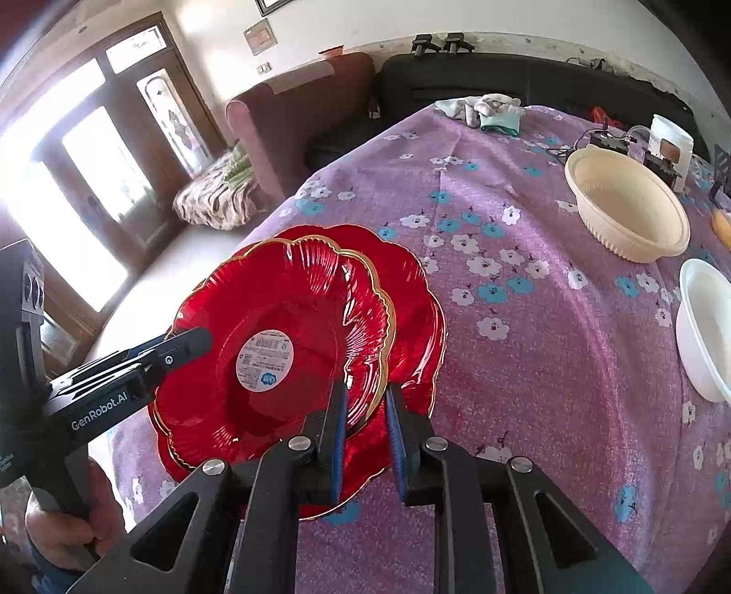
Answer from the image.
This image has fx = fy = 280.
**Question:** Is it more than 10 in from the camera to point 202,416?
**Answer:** no

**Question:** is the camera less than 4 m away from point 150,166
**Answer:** yes

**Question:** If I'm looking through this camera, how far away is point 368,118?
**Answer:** Relative to the camera, point 368,118 sits at a depth of 123.1 cm.

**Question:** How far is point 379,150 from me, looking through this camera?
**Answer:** The camera sees point 379,150 at a depth of 37.1 cm.

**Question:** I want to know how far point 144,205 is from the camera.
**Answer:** The camera is separated from point 144,205 by 200.8 cm.

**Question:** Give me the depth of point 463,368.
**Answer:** Point 463,368 lies at roughly 16.2 cm from the camera.

